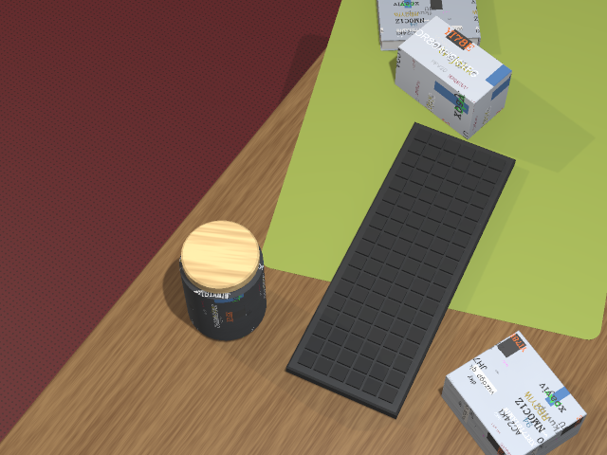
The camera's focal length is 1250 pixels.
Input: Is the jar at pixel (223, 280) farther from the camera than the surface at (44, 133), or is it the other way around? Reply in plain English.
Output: The farther one is the surface at (44, 133).
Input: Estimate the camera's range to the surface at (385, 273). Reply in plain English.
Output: Roughly 1.40 m from the viewpoint.
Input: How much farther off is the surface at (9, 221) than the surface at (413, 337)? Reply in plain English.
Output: 1.11 m more distance.
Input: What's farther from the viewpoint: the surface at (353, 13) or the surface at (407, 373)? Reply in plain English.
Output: The more distant is the surface at (353, 13).
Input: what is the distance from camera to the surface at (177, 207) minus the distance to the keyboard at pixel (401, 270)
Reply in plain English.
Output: I'd say 1.08 m.
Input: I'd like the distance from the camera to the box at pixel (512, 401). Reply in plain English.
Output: I'd say 1.28 m.
